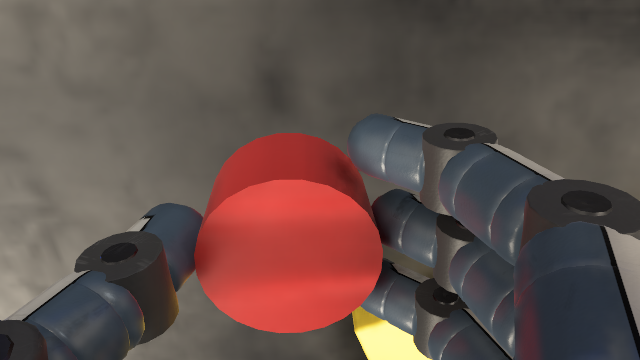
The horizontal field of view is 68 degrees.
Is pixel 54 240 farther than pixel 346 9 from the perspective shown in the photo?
Yes

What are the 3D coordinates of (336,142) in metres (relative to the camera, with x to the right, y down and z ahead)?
(0.008, -0.018, 0.226)

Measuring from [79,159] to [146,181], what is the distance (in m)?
0.03

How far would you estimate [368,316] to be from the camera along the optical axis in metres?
0.26

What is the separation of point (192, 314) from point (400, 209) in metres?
0.19

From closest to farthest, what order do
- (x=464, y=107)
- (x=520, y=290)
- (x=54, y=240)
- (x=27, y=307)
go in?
(x=520, y=290) → (x=27, y=307) → (x=464, y=107) → (x=54, y=240)

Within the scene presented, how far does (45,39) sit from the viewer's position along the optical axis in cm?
19.9

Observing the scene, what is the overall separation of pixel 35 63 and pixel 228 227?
14.7 centimetres

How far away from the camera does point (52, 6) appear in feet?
0.64

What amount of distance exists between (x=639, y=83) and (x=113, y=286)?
0.768ft

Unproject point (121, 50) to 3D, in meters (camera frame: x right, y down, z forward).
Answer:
(-0.085, -0.055, 0.203)

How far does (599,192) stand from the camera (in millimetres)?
78

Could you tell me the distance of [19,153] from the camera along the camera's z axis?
0.22m

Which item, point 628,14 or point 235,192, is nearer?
point 235,192

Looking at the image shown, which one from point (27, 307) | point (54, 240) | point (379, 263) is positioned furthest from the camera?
point (54, 240)

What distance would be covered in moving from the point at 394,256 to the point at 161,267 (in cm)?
17.0

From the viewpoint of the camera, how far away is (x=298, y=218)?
116mm

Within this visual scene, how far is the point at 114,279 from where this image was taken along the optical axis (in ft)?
0.33

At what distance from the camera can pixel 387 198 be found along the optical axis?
0.13 m

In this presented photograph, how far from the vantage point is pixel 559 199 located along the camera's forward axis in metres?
0.08

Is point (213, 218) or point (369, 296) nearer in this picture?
point (213, 218)

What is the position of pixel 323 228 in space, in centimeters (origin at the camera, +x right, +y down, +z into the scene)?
(0.1, 1.2, 11.7)

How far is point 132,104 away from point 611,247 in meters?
0.20
